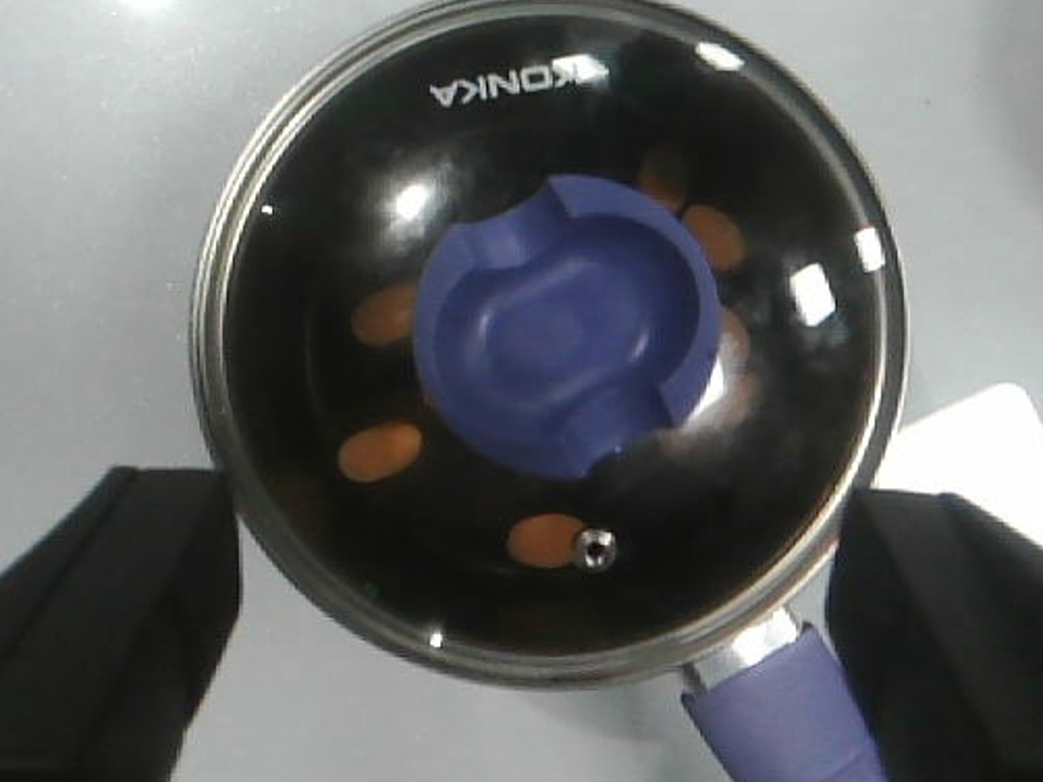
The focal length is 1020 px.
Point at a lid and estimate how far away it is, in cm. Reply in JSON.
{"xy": [497, 236], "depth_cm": 20.4}
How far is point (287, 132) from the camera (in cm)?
25.0
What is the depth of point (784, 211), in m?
0.245
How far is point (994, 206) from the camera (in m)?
0.340
